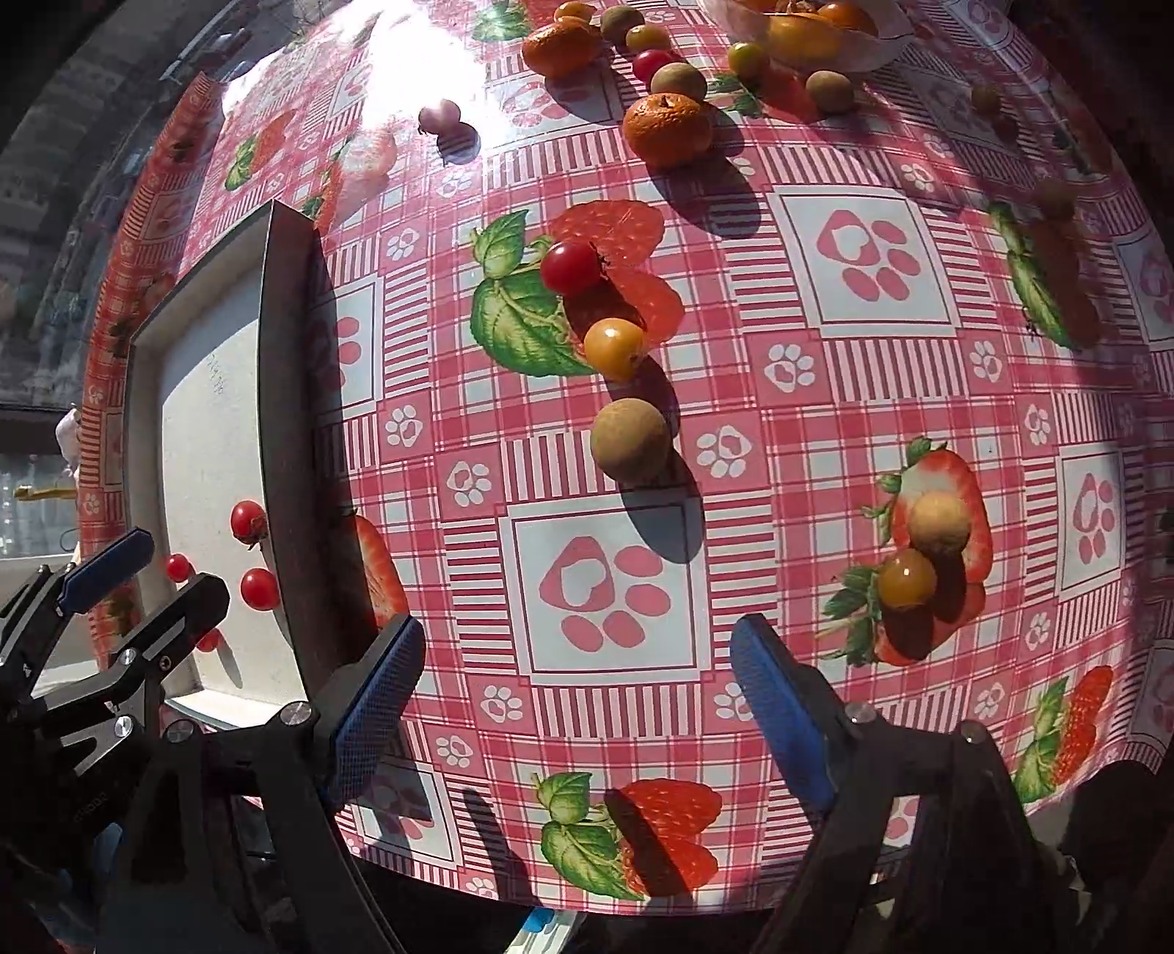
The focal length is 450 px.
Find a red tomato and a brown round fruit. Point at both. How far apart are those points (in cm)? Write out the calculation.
Red tomato: at (571, 267), depth ≈ 14.8 cm
Brown round fruit: at (630, 439), depth ≈ 13.8 cm
Difference across the image ≈ 6.8 cm
Depth difference = 14.8 - 13.8 = 1.0 cm
Straight-line distance = √(difference across the image² + depth difference²) = √(6.8² + 1.0²) = 6.9 cm
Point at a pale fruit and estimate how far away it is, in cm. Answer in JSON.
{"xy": [938, 523], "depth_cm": 11.5}
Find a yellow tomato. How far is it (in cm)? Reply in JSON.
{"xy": [614, 346], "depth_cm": 14.4}
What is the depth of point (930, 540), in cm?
11.8
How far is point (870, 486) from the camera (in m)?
0.14
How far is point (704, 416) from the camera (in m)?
0.15
